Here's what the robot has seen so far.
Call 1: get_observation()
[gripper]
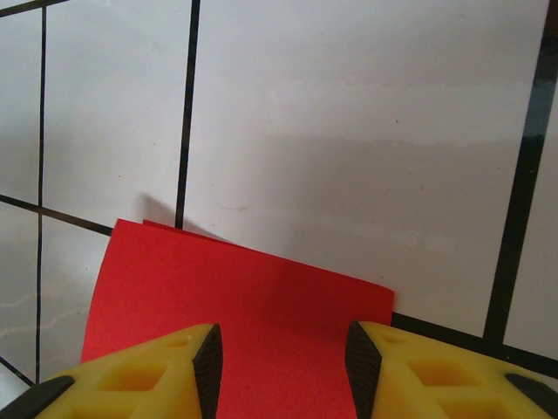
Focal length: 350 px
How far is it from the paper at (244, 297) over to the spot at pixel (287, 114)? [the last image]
2.3 inches
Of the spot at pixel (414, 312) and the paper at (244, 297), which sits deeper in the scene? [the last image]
The paper at (244, 297)
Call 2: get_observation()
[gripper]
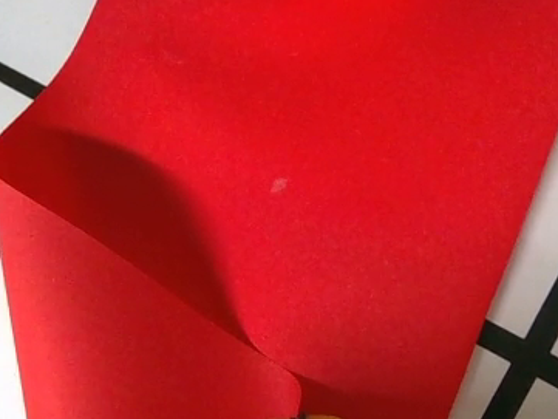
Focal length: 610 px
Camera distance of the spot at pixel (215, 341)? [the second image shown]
4.0 inches
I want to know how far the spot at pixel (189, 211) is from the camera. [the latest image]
4.4 inches
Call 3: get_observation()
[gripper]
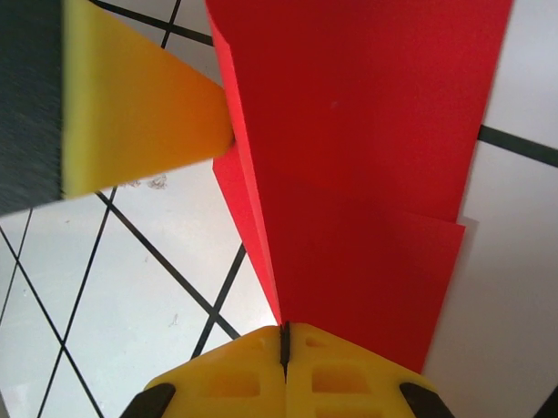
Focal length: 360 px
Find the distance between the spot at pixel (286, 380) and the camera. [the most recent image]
2.5 inches
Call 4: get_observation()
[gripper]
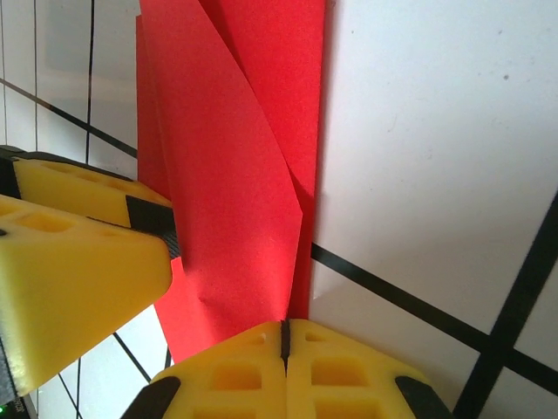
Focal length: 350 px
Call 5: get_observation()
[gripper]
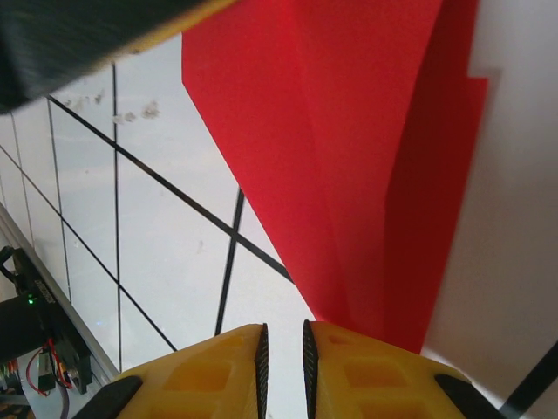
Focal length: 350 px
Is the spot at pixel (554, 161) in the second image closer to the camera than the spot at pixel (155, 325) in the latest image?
Yes
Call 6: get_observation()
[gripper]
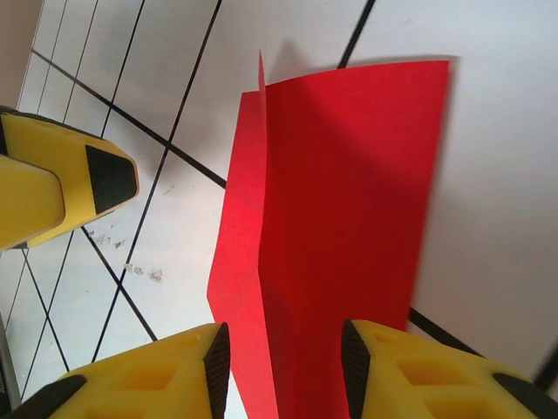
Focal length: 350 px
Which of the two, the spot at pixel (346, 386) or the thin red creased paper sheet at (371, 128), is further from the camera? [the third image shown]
The thin red creased paper sheet at (371, 128)
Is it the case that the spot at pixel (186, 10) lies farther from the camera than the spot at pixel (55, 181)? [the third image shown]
Yes
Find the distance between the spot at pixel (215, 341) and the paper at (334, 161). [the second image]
1.4 inches
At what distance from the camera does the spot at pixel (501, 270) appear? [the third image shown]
3.5 inches
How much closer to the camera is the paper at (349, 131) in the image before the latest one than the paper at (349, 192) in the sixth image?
1.3 inches
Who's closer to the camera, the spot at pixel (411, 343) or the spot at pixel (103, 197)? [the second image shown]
The spot at pixel (411, 343)
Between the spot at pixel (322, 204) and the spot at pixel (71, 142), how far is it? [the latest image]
4.2 inches
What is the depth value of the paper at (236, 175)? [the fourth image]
3.9 inches
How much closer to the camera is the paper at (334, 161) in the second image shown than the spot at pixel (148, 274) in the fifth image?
3.7 inches
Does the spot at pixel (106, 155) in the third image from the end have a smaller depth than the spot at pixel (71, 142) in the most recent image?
No
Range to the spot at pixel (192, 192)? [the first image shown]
4.7 inches
